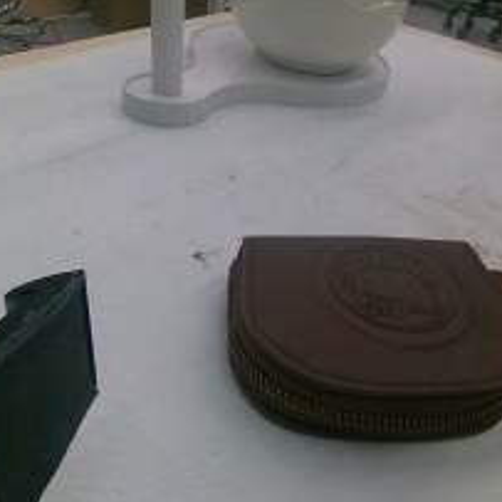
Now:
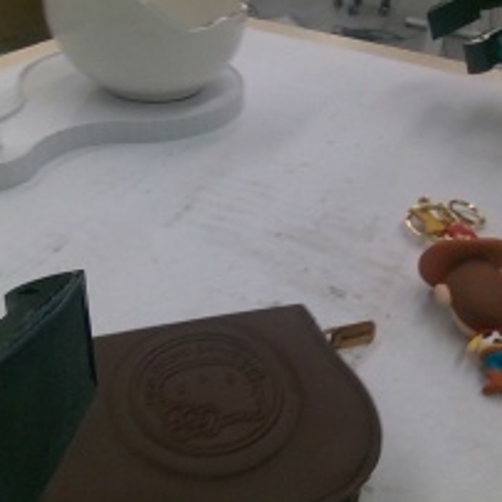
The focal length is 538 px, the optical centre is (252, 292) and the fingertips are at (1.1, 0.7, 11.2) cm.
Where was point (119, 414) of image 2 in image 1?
[322, 290]
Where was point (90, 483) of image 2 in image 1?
[301, 330]
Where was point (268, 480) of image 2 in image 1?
[447, 358]
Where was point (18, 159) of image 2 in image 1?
[198, 102]
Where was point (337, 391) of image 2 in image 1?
[500, 311]
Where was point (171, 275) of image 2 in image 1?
[333, 213]
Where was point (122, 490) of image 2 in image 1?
[328, 340]
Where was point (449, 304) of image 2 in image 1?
out of view
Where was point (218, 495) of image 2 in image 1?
[407, 360]
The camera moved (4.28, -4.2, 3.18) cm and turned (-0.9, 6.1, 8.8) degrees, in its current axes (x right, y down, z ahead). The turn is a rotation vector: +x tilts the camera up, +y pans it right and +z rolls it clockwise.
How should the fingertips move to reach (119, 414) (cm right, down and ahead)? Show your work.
Same point in image 1: (322, 290)
Lens distortion: small
With the camera's turn undone = (322, 290) rotated by (0.9, -6.1, -8.8) degrees = (263, 275)
Shift in x = 263 - 119 = 144 px
Pixels from centre = 263 - 252 = 11 px
Depth = (focal length · move right - pixels from centre · move ahead) / shift = (538 · 4.28 - 11 · 3.18) / 144 = (2302.64 - 34.98) / 144 = 2267.66 / 144 = 15.7 cm
Right of the camera = (x - centre x) · depth / focal length = (119 - 252) · 15.7 / 538 = -3.9 cm
Down from the camera = (y - centre y) · depth / focal length = (414 - 292) · 15.7 / 538 = 3.6 cm
Offset = (right, down, depth) - fingertips = (-3.9, 3.6, 15.7) - (1.1, 0.7, 11.2) = (-5.0, 2.9, 4.5) cm
Would closing now pinch that exact spot? no
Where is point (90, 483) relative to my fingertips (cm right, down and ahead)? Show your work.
Same point in image 1: (301, 330)
Lens distortion: small
With the camera's turn undone = (301, 330) rotated by (0.9, -6.1, -8.8) degrees = (248, 318)
Shift in y = 318 - 483 = -165 px
Pixels from centre = 318 - 292 = 26 px
Depth = (focal length · move down - pixels from centre · move ahead) / shift = (538 · (-4.2) - 26 · 3.18) / (-165) = (-2259.6 - 82.68) / (-165) = -2342.28 / (-165) = 14.2 cm
Right of the camera = (x - centre x) · depth / focal length = (90 - 252) · 14.2 / 538 = -4.3 cm
Down from the camera = (y - centre y) · depth / focal length = (483 - 292) · 14.2 / 538 = 5.0 cm
Offset = (right, down, depth) - fingertips = (-4.3, 5.0, 14.2) - (1.1, 0.7, 11.2) = (-5.4, 4.3, 3.0) cm
Would closing now pinch that exact spot? no
